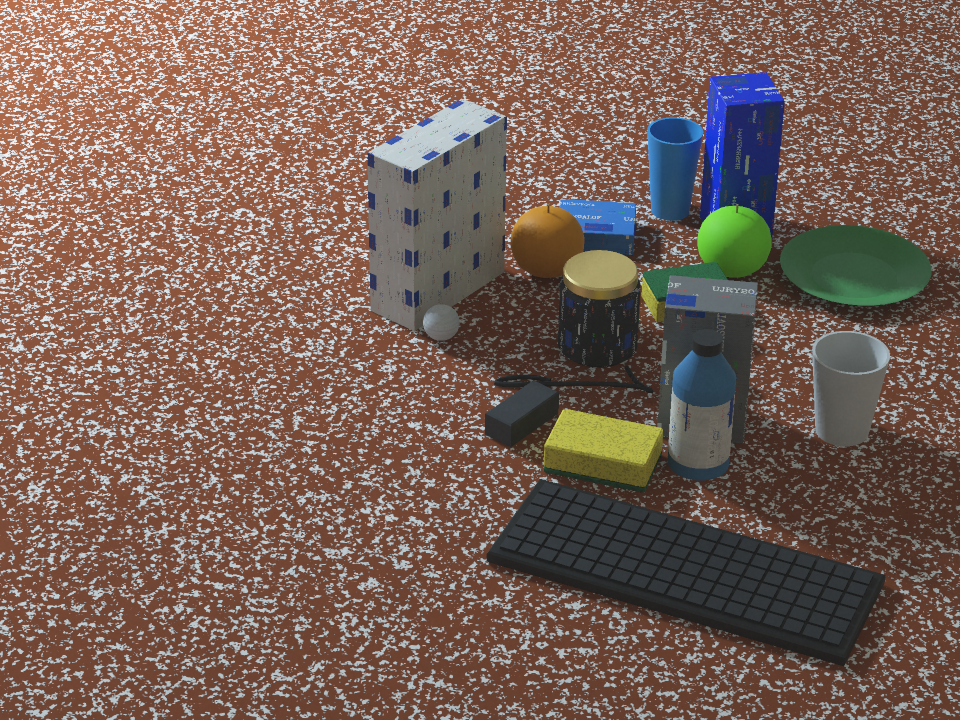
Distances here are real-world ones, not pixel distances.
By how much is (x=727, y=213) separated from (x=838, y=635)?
0.656m

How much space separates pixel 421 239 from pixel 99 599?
564 mm

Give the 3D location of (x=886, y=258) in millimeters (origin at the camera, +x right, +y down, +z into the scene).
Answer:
(468, -117, 2765)

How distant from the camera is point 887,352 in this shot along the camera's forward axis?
2442 mm

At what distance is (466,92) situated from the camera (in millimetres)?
3100

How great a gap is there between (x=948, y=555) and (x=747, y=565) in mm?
203

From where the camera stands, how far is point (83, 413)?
251.1 centimetres

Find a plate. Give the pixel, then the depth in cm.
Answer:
(855, 265), 275.5 cm

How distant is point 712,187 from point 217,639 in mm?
884

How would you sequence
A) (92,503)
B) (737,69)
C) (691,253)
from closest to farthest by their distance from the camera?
(92,503) < (691,253) < (737,69)

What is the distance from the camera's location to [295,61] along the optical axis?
316.7 cm

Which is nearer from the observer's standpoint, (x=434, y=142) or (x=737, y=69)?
(x=434, y=142)

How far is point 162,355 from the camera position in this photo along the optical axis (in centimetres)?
260.0

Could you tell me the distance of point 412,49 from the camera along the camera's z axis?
319.8 centimetres

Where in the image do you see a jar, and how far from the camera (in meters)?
(599,308), 2.538 meters

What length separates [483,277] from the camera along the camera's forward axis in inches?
106.80

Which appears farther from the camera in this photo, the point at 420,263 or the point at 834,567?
the point at 420,263

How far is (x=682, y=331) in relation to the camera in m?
2.410

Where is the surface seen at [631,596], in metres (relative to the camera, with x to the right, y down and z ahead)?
(0.142, 0.222, 2.258)
